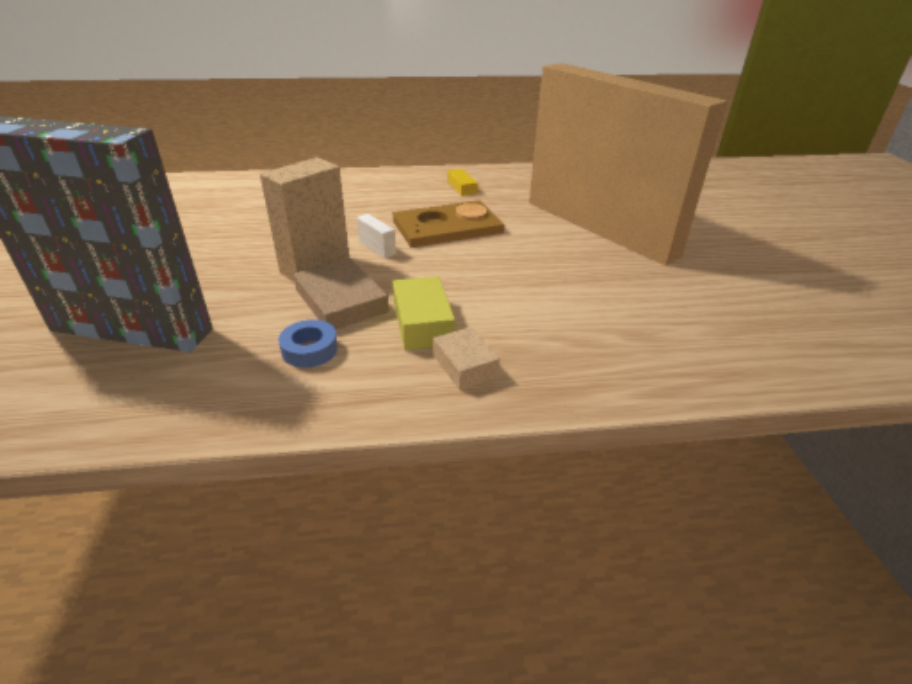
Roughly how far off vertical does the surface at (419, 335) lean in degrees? Approx. 0 deg.
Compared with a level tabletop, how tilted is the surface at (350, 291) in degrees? Approx. 0 deg.
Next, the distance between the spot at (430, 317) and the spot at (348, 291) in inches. Approx. 4.6 inches.
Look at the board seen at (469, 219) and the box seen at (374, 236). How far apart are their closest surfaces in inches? Approx. 1.0 inches.
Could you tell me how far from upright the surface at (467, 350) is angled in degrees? Approx. 90 deg.
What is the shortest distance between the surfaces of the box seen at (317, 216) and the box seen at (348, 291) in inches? Approx. 0.3 inches.
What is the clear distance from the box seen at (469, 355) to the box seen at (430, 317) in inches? Approx. 0.3 inches.
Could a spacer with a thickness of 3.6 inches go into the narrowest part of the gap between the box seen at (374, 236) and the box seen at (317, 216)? Nope.
